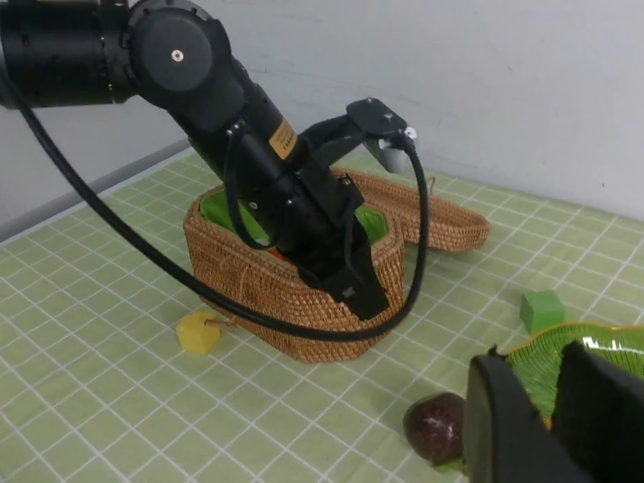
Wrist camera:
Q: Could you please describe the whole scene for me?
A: A black robot arm with a dangling cable reaches over a woven brown basket with a green interior. Around it on a pale surface with grid lines are a yellow block, a green block, a round dark purple item and a green dish. A shallow woven piece lies behind the basket, and a plain pale wall is in the background.
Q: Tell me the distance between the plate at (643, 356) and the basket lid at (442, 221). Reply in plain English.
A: Straight-line distance, the plate at (643, 356) to the basket lid at (442, 221): 27.6 centimetres.
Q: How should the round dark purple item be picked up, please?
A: Gently, with a light grip.
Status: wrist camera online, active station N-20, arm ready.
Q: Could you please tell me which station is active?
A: The active station is N-20.
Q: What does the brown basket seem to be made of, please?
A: It seems to be made of a woven material such as wicker.
